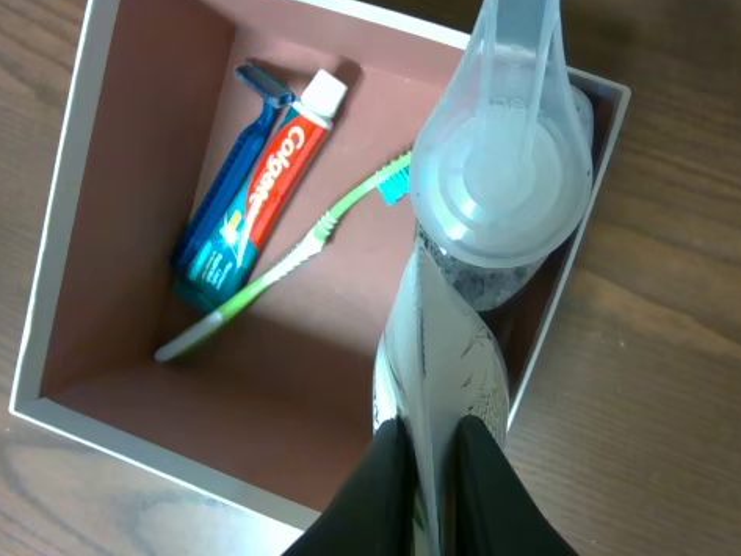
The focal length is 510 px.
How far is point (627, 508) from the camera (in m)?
0.271
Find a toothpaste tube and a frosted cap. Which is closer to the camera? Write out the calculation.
Toothpaste tube: at (221, 267), depth ≈ 27.1 cm
Frosted cap: at (326, 91), depth ≈ 24.6 cm
Comparison: 24.6 < 27.1
Answer: frosted cap
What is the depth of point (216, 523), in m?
0.307
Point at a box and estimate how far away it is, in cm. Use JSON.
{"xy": [242, 422], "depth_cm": 25.1}
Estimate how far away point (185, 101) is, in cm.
24.5
